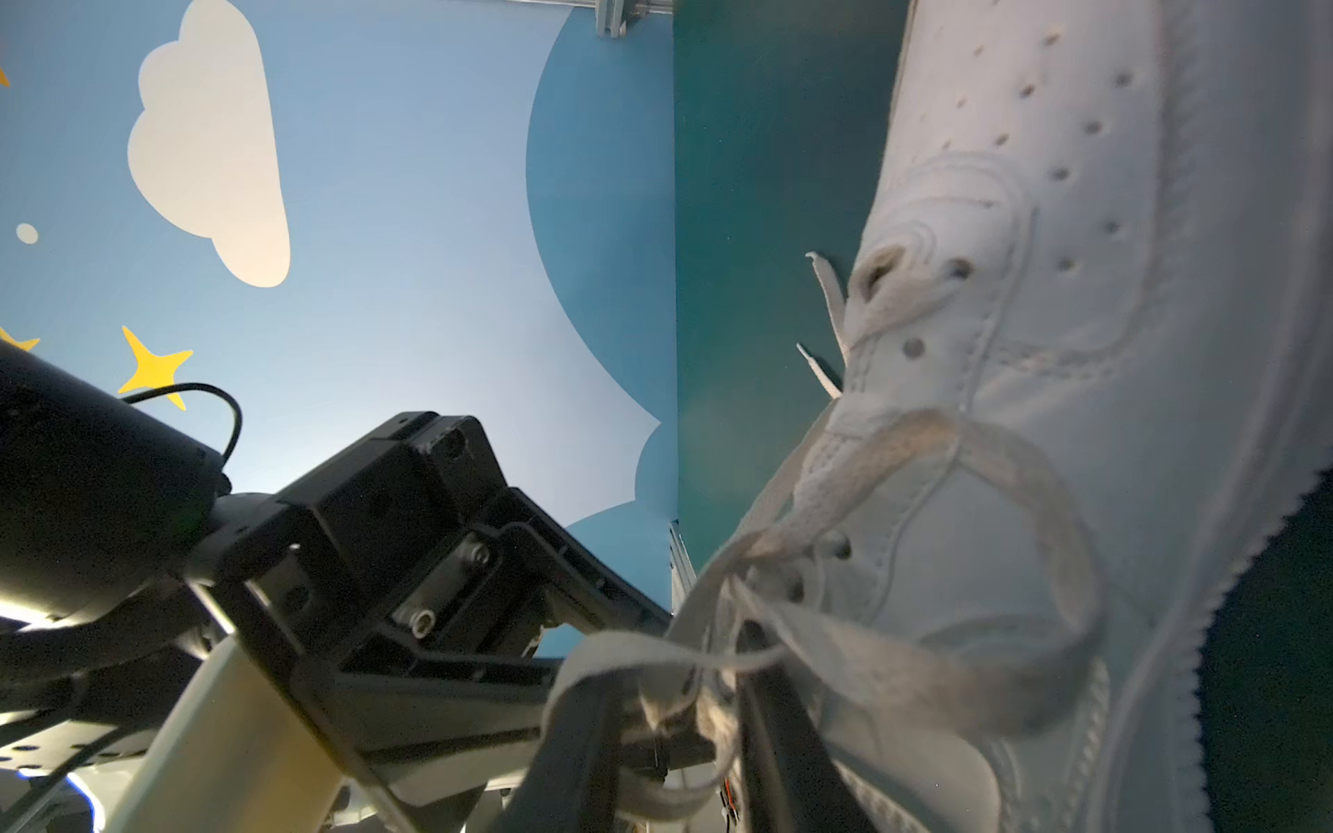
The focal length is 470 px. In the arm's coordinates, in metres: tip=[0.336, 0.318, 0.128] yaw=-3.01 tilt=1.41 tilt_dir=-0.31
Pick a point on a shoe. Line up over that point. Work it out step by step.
Shoe: at (1057, 458)
Spot straight below the gripper: (690, 644)
Gap right in the picture ≈ 0.029 m
Gap up in the picture ≈ 0.038 m
Picture right, in the arm's axes = (cos(yaw), sin(yaw)) = (cos(-3.01), sin(-3.01)) = (-0.991, -0.131)
Picture up, in the arm's axes = (-sin(yaw), cos(yaw)) = (0.131, -0.991)
Move = gap right * picture right + gap up * picture up = 0.029 * (-0.991, -0.131) + 0.038 * (0.131, -0.991) = (-0.024, -0.041) m
New position = tip + move = (0.336, 0.318) + (-0.024, -0.041) = (0.312, 0.277) m
Length of the move = sqrt((-0.024)^2 + (-0.041)^2) = 0.048 m
Already lined up (within 0.02 m)? 0.048 >= 0.02, so no
